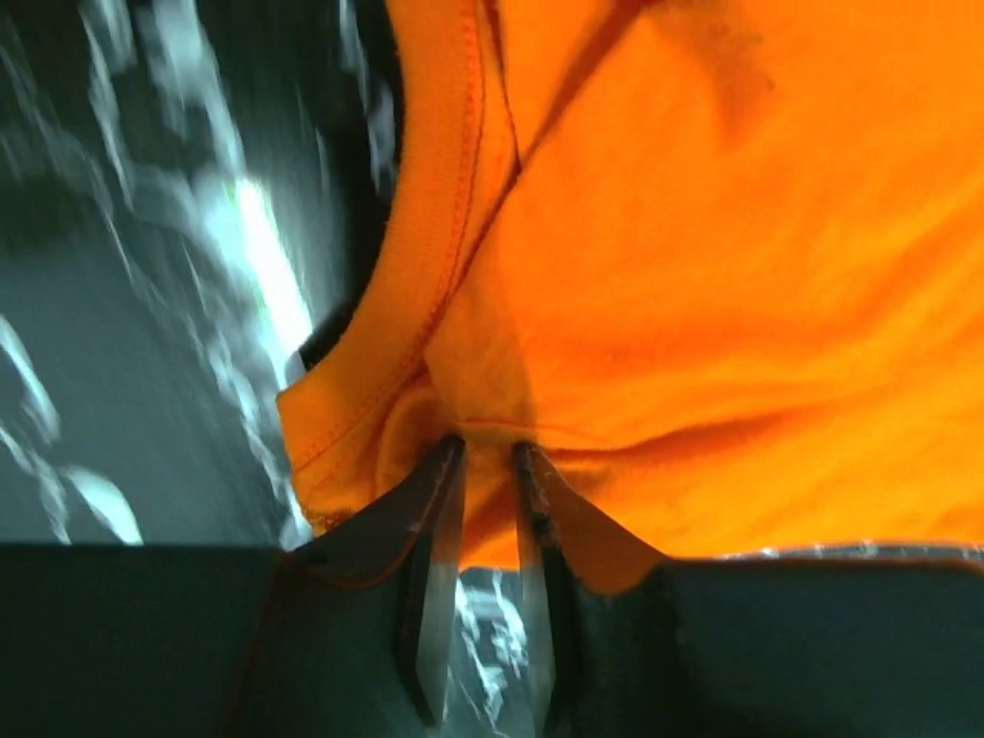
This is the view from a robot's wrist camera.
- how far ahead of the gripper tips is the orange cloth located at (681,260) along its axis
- 1.9 cm.
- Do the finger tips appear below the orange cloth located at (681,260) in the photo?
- Yes.
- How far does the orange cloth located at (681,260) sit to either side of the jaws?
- 4.2 cm to the right.
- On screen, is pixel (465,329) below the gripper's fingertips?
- No.
